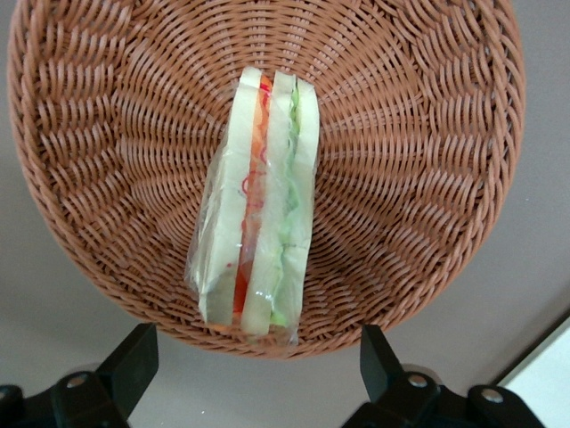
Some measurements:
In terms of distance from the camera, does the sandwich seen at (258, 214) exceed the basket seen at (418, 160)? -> No
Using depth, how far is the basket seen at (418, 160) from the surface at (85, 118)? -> Approx. 8.8 in
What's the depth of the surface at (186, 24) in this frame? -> Approx. 8.6 in
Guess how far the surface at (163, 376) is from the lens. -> Approx. 13.3 in
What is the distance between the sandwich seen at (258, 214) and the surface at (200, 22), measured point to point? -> Approx. 5.6 in
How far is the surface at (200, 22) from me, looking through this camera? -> Approx. 8.6 in
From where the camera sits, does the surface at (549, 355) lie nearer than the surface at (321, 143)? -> No
